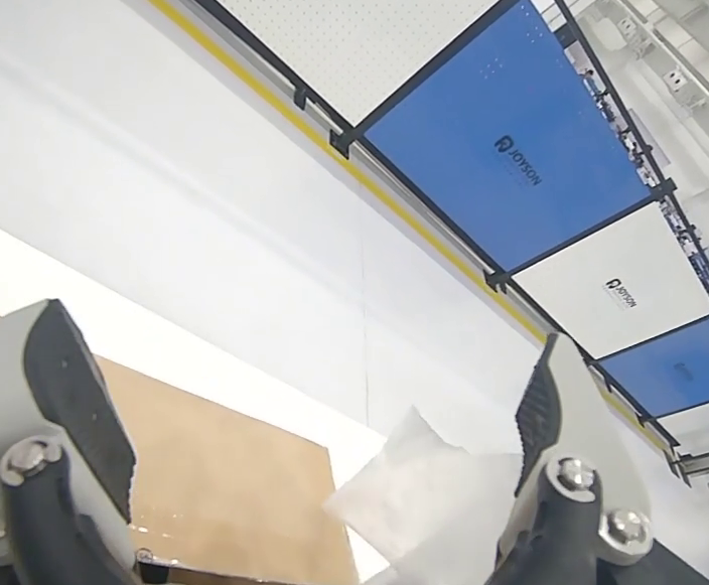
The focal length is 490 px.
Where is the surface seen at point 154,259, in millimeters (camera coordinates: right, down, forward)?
(-563, -96, 1319)

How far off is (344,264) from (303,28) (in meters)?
1.029

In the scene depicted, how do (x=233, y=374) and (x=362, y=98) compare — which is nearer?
(x=233, y=374)

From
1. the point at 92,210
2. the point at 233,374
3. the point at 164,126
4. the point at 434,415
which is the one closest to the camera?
the point at 233,374

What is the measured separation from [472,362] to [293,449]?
2314 millimetres

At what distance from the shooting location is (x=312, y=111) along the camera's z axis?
2466 mm

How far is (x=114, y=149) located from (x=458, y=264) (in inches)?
83.25

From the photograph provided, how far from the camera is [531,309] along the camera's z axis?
3.483m

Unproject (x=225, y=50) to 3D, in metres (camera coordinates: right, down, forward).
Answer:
(-0.572, -1.074, 2.114)

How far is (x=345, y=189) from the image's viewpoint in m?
2.380

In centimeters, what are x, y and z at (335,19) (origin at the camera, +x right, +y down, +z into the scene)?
(-7.9, -114.6, 204.6)

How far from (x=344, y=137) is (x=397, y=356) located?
115.9 cm

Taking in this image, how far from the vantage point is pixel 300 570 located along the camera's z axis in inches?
11.35

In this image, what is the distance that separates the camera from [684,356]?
384.0cm

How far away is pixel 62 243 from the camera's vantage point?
111.9 cm

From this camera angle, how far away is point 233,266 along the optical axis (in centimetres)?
155.1

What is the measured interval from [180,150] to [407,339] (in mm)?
1219

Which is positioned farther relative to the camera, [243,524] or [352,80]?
[352,80]

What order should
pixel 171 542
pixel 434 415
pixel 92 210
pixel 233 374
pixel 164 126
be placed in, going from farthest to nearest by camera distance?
pixel 434 415 → pixel 164 126 → pixel 92 210 → pixel 233 374 → pixel 171 542

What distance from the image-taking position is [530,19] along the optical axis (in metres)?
2.036

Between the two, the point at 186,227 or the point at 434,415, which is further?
the point at 434,415

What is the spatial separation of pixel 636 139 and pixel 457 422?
163.5 cm

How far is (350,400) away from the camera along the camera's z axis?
169.5 centimetres
